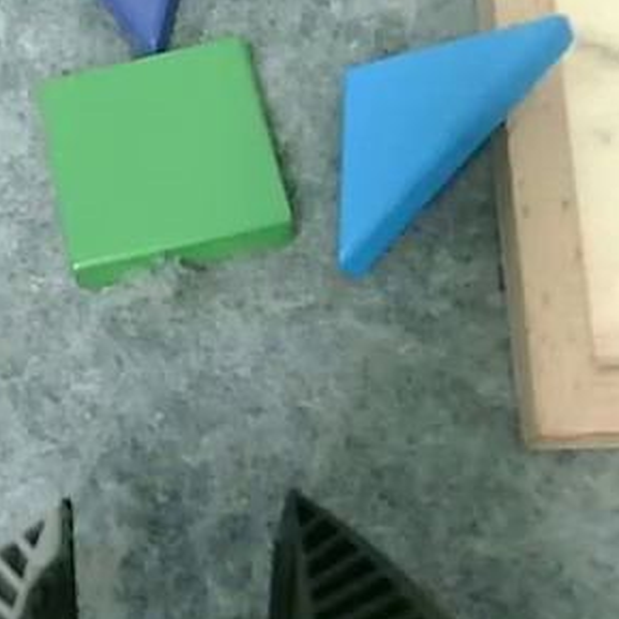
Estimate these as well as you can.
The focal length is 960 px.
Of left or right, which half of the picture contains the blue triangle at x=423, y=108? right
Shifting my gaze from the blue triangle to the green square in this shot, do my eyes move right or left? left
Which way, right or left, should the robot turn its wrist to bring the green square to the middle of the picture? left
